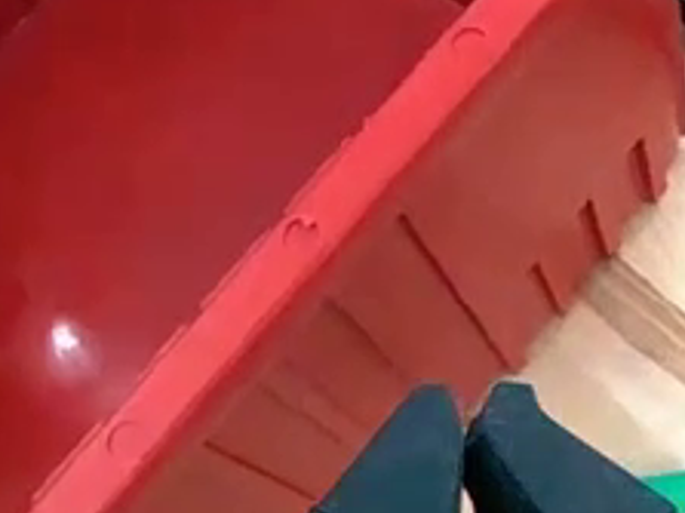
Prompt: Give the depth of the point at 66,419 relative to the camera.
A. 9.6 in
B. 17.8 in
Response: B

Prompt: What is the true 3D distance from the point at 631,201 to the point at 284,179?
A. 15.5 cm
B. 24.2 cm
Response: A

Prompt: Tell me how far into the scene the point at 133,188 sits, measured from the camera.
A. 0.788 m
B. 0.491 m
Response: B

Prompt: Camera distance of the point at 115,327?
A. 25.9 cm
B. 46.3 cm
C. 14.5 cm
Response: B

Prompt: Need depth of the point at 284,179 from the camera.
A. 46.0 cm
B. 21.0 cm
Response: A

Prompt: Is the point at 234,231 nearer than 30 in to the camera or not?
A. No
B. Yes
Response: B

